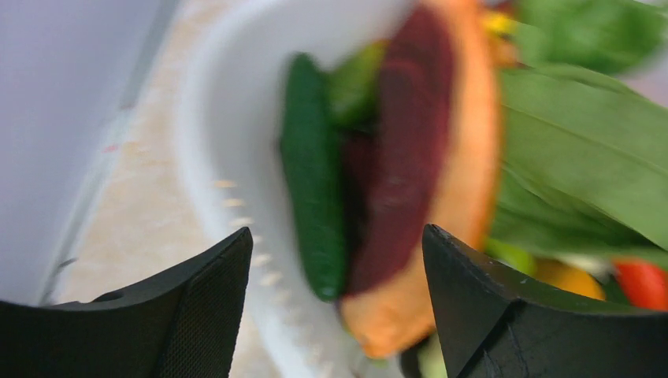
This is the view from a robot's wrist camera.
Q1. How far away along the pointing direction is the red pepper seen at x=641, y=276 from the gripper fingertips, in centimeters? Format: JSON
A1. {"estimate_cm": 2.3}

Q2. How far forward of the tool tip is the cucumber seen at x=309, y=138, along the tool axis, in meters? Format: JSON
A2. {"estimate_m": 0.096}

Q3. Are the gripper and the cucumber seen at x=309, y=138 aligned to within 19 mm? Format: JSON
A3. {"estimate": false}

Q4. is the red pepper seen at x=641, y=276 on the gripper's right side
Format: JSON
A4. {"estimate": true}

